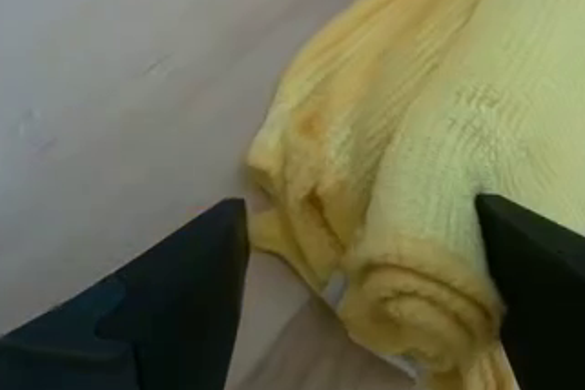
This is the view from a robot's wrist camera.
The yellow towel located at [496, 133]: nearer than 3 inches to the end effector's fingertips? yes
